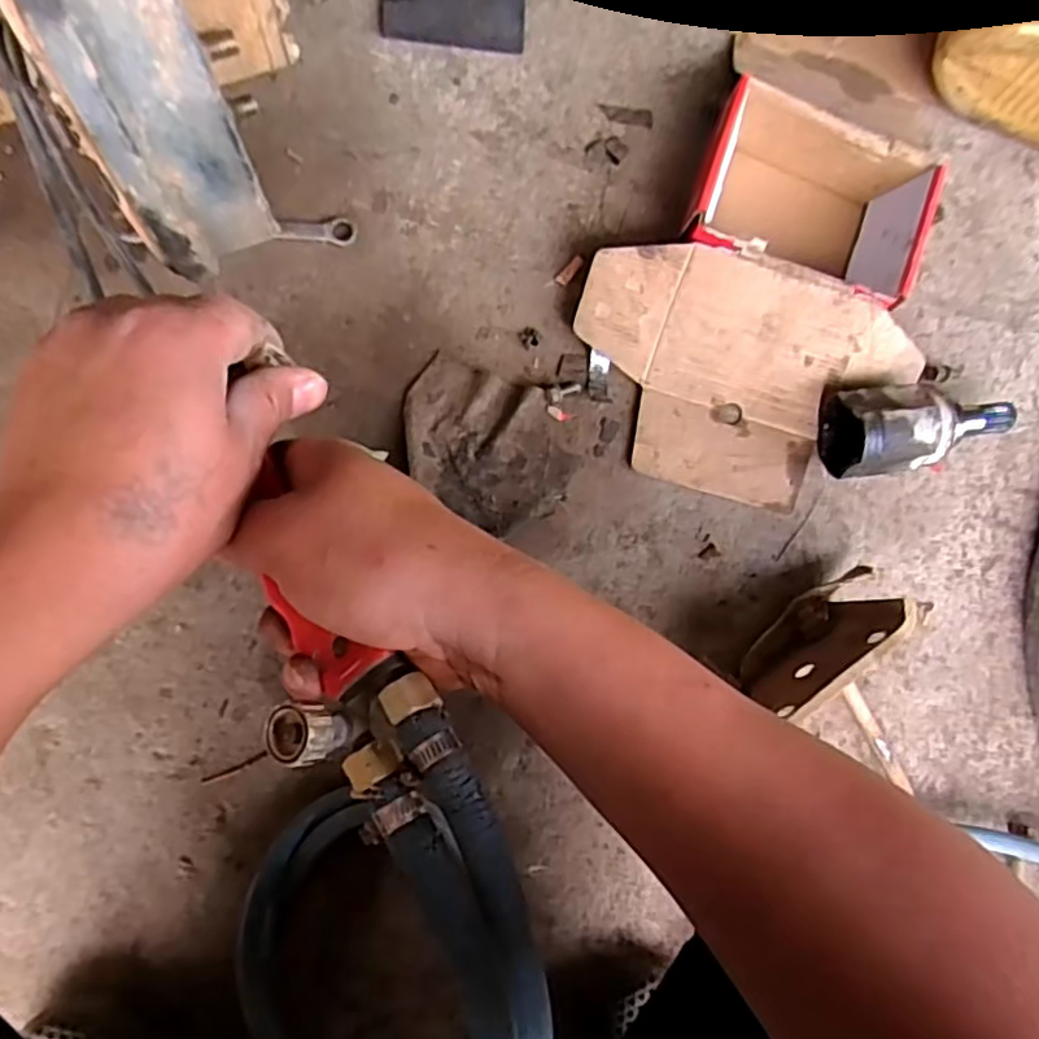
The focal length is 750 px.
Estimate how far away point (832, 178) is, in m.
0.60
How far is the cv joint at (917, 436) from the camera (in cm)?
65.4
